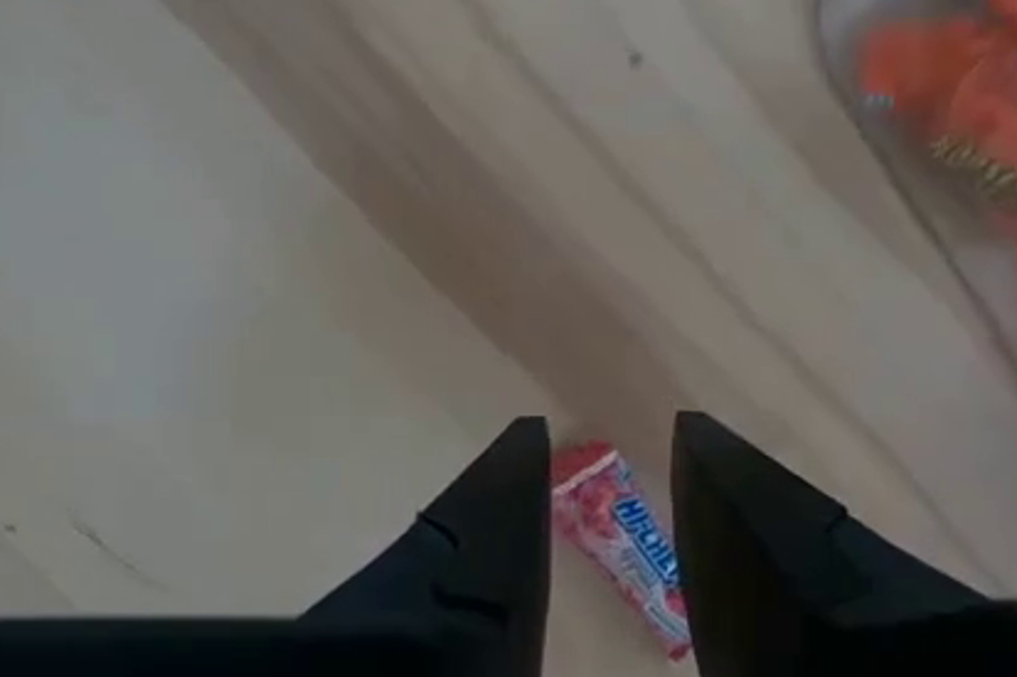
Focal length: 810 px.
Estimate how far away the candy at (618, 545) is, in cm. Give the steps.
True size ≈ 6.0 cm
Endpoints: (566, 451), (680, 656)
Size in the image = √((680 − 566)² + (656 − 451)²) = 235 px
Depth = focal length × true size / size in the image = 810 × 6.0 / 235 = 20.7 cm
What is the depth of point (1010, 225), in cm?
18.6
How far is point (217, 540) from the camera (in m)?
0.187
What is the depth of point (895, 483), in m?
0.207
